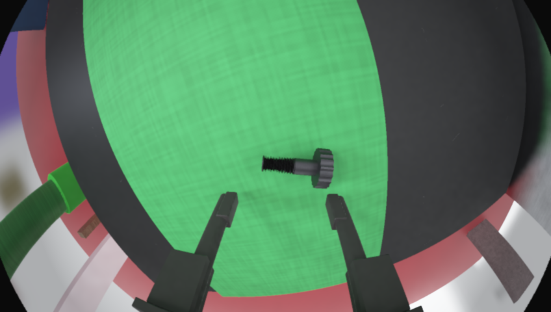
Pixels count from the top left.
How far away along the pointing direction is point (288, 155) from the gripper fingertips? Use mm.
14 millimeters

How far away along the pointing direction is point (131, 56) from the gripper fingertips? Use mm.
14 millimeters

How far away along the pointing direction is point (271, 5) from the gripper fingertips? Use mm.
18 millimeters

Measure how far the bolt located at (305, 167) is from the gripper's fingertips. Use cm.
3.6 centimeters

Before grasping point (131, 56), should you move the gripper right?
No

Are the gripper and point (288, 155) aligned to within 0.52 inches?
No

